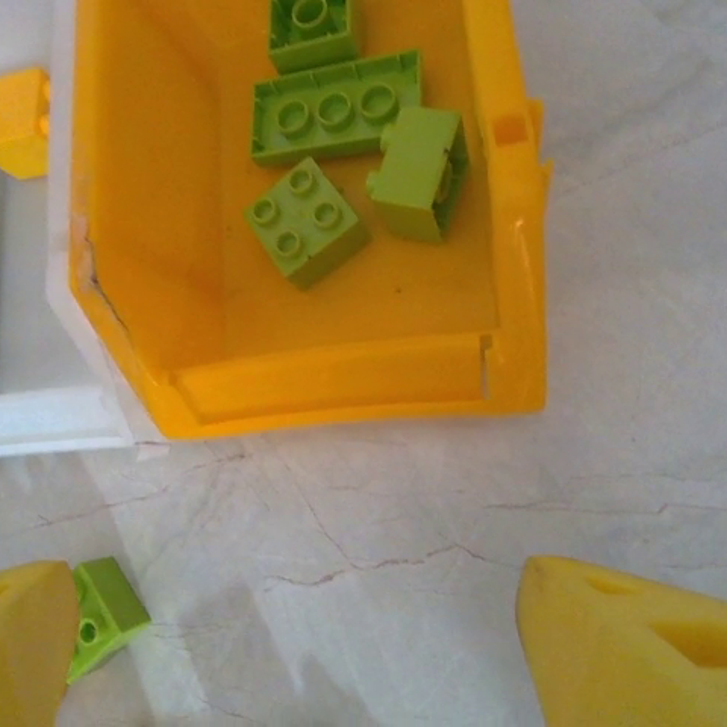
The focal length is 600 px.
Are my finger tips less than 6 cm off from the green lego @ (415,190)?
No
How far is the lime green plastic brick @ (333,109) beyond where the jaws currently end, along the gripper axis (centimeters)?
~17.0 cm
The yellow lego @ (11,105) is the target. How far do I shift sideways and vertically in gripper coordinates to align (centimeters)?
Left: 12.0 cm, then up: 6.1 cm
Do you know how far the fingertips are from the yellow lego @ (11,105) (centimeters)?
~24.8 cm
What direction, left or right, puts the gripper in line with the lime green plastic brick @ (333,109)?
Right
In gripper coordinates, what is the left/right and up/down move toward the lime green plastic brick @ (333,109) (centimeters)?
Right: 1.6 cm, then up: 6.1 cm
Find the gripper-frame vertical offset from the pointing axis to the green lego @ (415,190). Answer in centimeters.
Up: 4.1 cm
